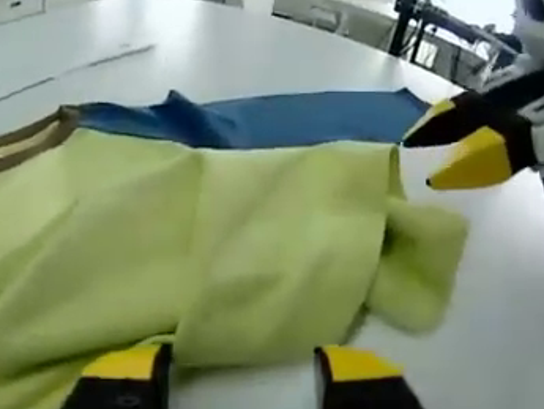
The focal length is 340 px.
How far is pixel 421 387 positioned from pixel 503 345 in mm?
79

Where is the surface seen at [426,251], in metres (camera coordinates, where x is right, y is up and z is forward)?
(0.083, -0.025, 0.163)

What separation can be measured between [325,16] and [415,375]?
3299 millimetres

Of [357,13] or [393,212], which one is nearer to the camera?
[393,212]

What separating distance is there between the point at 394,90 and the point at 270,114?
0.26 metres

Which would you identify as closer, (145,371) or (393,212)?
(145,371)

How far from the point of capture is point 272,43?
1.719 ft

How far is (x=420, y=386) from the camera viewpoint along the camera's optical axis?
0.14m

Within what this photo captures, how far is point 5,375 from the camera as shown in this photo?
8.9cm

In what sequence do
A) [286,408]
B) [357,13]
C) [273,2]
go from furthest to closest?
1. [273,2]
2. [357,13]
3. [286,408]

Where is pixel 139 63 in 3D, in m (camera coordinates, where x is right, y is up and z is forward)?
(-0.165, 0.181, 0.374)

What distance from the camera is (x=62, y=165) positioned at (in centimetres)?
19.7

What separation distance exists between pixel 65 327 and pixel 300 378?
0.10 metres

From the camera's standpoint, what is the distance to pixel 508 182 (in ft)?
1.08

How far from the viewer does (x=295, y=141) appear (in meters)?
0.28

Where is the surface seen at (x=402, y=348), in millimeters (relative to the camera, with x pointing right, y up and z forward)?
(71, -75, 156)

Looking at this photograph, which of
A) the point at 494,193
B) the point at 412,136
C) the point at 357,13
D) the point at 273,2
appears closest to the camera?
the point at 412,136

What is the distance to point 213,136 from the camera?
249 millimetres

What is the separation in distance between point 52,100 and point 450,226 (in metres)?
0.36

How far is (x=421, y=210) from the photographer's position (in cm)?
17.0

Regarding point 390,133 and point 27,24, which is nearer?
point 390,133

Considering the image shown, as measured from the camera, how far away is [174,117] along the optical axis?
0.26 meters

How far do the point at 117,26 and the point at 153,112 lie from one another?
0.41 m
